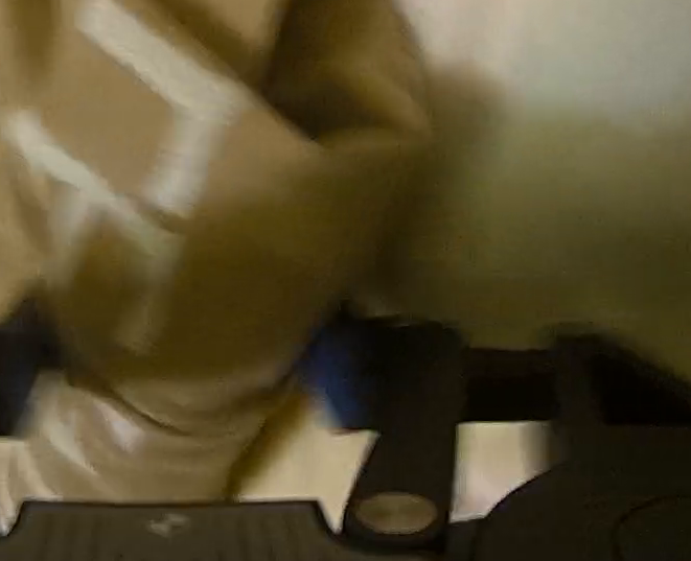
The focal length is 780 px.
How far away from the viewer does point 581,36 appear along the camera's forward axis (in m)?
0.106

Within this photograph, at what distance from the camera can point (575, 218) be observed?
0.115 meters

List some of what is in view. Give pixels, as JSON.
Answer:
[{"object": "tan garment", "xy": [159, 107]}]

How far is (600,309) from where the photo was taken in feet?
0.380

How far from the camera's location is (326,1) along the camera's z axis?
119 millimetres

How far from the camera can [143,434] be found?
0.465 feet

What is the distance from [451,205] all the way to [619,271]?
0.033m

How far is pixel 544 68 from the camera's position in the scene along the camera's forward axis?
0.112m

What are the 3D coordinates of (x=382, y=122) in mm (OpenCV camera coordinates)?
(6, -25, 122)

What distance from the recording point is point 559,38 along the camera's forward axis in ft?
0.358

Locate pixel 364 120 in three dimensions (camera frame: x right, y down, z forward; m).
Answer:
(0.003, -0.025, 0.121)

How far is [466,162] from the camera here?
0.127m
